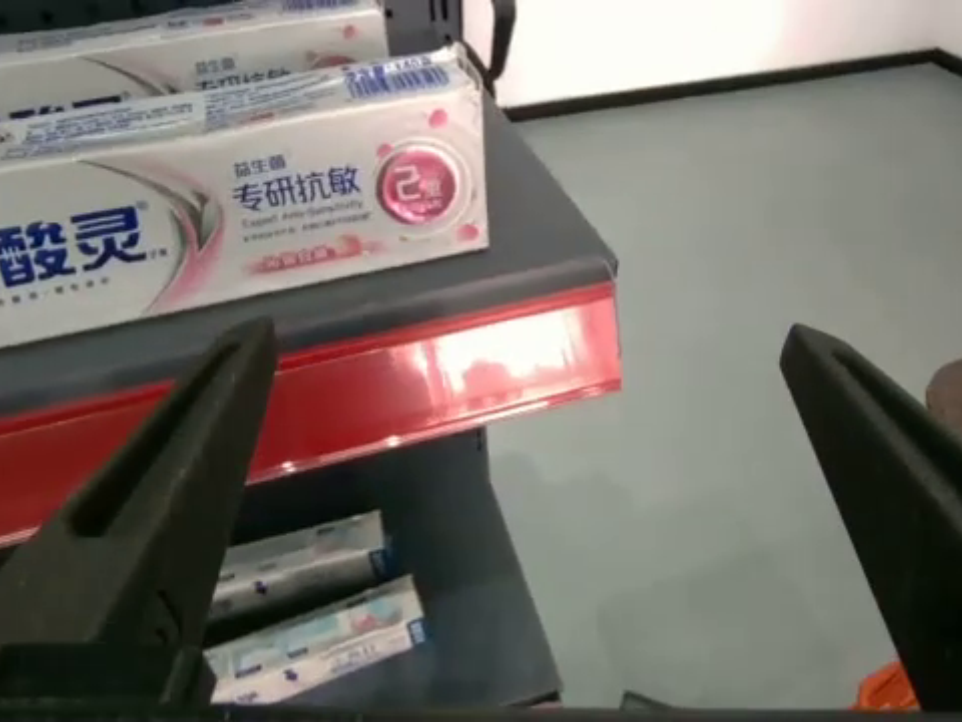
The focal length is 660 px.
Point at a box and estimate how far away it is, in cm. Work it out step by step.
Pixel: (25, 243)
Edges: (159, 136), (192, 308)
Size in the image = √((192 - 159)² + (308 - 136)²) = 175 px
True size ≈ 6.0 cm
Depth = focal length · true size / size in the image = 660 · 6.0 / 175 = 22.6 cm
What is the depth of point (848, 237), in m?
2.517
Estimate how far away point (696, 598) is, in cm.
140.5
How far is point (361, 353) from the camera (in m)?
0.229
